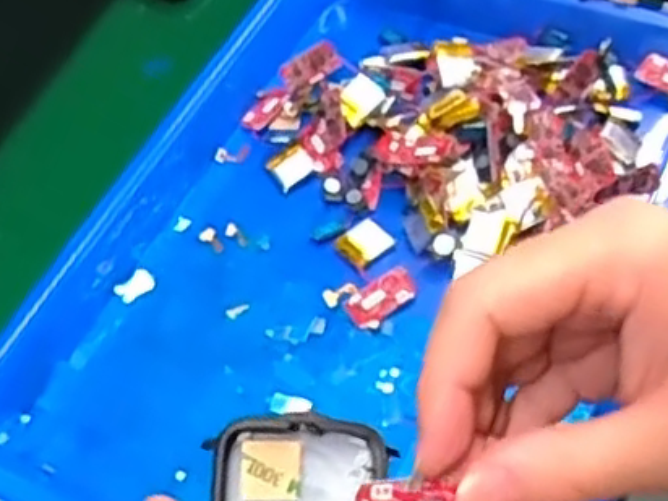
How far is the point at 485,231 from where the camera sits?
403 mm

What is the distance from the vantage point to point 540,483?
0.228 m

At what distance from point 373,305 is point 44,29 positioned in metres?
1.374

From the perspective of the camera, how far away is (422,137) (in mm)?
429

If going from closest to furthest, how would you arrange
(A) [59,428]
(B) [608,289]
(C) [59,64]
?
(B) [608,289] < (A) [59,428] < (C) [59,64]

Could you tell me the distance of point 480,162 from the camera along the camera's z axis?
431 millimetres

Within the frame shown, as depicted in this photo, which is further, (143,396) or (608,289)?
(143,396)

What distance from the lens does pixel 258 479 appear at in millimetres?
239

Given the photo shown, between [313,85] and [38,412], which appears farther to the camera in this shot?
[313,85]

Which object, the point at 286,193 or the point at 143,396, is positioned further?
the point at 286,193

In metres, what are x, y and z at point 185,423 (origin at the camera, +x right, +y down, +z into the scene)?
(-0.061, 0.071, 0.382)

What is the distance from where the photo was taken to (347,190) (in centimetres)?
44.0

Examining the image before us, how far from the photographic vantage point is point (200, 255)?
43.5 cm

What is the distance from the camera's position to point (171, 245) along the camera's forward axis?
1.438 ft

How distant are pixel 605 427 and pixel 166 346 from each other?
0.744 ft

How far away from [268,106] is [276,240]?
0.264 feet

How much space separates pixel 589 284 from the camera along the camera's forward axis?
22.4cm

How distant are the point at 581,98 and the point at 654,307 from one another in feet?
0.755

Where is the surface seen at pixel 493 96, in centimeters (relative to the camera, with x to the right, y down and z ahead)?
(7.3, -7.0, 43.9)

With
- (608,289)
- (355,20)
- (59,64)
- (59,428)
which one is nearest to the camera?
(608,289)

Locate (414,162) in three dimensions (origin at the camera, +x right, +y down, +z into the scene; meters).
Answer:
(0.036, -0.038, 0.422)

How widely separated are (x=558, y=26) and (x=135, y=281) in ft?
0.784

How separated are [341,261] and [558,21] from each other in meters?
0.167
